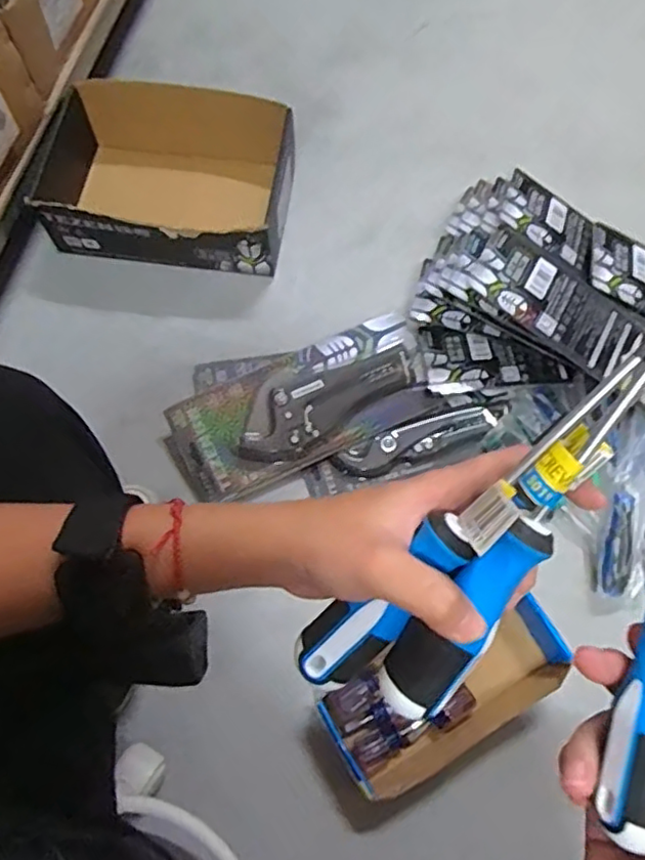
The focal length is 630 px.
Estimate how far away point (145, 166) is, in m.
0.77
